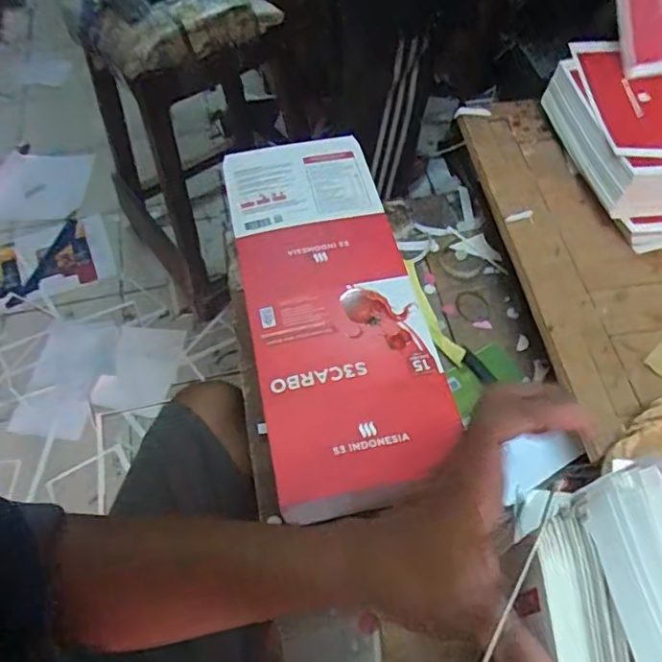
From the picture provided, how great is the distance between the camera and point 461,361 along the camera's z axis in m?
0.54

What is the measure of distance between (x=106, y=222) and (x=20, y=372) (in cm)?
56.6

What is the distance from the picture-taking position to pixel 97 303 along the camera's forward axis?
5.074 feet

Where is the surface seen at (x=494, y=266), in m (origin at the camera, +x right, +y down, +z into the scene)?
(0.170, -0.067, 0.604)

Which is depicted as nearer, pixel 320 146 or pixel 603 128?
pixel 603 128

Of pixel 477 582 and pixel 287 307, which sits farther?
pixel 287 307

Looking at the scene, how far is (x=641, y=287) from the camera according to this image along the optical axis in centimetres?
49.7

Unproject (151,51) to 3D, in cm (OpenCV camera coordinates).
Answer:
(-31.0, -48.2, 100.3)

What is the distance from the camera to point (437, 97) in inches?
63.10

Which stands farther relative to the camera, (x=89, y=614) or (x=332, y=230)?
(x=332, y=230)

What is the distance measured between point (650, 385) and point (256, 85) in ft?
4.83

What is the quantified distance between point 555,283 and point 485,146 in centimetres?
18.3

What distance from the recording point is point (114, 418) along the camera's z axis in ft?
4.46

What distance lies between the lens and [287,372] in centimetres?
46.9

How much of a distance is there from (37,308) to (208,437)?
1.15 m

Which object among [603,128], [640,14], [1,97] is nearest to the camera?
[603,128]

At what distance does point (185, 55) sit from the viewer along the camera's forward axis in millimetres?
971

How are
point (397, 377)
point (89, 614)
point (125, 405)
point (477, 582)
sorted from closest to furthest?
point (477, 582), point (89, 614), point (397, 377), point (125, 405)

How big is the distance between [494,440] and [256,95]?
5.406ft

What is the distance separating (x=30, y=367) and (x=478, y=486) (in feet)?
4.74

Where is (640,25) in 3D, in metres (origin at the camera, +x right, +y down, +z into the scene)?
(0.304, -0.301, 0.572)

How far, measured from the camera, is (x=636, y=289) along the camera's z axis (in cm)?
49.5

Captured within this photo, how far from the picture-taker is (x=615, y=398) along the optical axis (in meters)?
0.44
